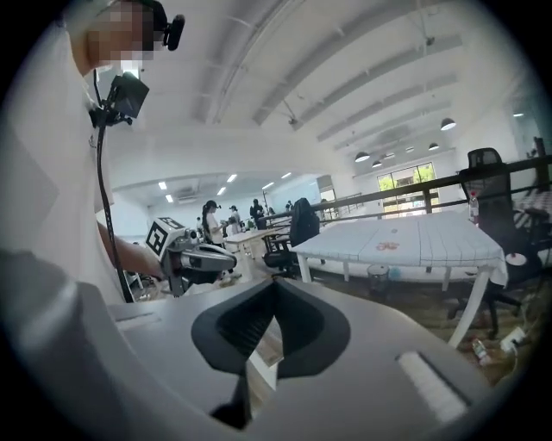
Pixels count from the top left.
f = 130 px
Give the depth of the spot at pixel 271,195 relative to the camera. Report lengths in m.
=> 5.597 meters
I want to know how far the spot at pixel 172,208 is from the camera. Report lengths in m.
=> 4.905 meters
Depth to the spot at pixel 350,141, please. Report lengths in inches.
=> 180.7 inches
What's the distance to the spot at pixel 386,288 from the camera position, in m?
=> 1.013 meters
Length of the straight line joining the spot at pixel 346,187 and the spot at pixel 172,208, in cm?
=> 757.8 centimeters
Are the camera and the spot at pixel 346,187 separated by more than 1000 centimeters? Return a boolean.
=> False
